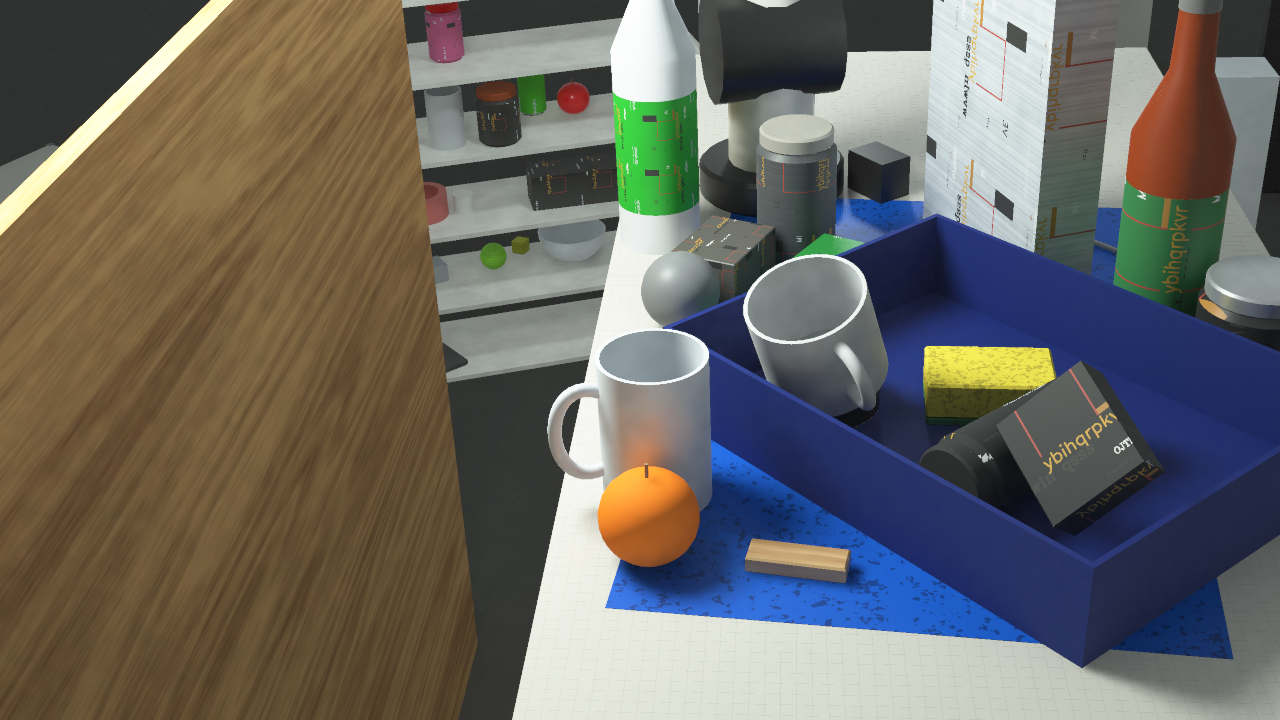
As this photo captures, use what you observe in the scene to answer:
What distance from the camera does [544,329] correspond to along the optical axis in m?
3.353

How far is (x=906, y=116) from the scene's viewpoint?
5.812 ft

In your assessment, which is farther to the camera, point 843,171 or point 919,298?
point 843,171

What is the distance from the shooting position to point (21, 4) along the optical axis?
562.6cm

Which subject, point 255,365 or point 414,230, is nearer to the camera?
point 255,365

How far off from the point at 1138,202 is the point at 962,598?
14.51 inches

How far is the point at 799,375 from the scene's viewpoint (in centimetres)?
114.1

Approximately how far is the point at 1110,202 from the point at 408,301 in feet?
2.918

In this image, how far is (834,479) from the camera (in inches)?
43.53

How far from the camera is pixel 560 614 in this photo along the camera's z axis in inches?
40.88

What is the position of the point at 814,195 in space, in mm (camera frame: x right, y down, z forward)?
(154, -145, 1413)

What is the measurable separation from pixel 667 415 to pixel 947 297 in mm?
407

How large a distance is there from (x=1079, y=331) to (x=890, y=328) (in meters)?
0.155

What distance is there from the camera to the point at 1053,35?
1.229m

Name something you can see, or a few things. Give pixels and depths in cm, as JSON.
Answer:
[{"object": "block", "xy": [798, 560], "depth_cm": 105.7}]

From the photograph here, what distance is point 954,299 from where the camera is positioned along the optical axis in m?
1.381

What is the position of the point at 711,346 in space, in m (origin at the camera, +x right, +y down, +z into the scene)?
(0.056, -0.010, 1.248)

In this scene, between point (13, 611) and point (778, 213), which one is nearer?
point (13, 611)
